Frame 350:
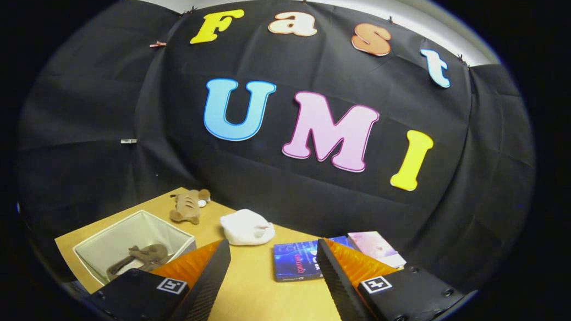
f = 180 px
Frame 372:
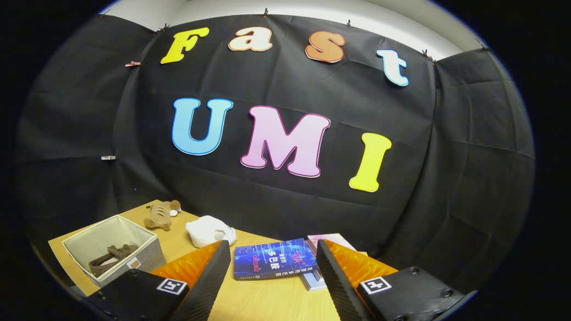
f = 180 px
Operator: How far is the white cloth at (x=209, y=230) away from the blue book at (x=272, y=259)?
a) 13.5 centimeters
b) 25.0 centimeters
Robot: b
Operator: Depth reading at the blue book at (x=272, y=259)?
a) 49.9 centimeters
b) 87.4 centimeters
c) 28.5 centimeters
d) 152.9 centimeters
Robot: a
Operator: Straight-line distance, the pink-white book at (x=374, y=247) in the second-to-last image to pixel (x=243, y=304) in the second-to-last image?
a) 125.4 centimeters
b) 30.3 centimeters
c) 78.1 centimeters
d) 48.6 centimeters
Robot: d
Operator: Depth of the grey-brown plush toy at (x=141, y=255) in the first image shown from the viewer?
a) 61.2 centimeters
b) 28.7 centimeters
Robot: b
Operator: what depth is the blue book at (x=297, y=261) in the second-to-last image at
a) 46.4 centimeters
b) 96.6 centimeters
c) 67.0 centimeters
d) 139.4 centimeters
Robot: a
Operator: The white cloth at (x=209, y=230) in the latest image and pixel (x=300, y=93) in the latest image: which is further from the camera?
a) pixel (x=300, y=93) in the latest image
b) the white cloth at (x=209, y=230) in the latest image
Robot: a
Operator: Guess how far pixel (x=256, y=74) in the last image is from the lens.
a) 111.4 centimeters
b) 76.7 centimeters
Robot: b
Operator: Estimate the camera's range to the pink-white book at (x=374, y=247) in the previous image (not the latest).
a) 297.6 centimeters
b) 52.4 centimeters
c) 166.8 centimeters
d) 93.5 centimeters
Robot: b
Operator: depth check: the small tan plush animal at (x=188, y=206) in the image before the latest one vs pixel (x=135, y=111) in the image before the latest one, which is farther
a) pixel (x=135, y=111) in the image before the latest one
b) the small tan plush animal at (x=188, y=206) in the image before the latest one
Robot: a
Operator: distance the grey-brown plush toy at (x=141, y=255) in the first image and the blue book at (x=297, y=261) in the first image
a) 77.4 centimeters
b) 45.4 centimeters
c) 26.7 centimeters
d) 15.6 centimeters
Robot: b
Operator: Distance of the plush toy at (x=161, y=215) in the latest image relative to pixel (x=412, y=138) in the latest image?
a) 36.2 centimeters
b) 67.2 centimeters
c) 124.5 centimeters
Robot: c
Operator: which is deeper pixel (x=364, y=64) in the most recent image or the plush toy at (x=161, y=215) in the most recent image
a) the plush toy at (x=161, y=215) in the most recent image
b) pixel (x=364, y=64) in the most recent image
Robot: b
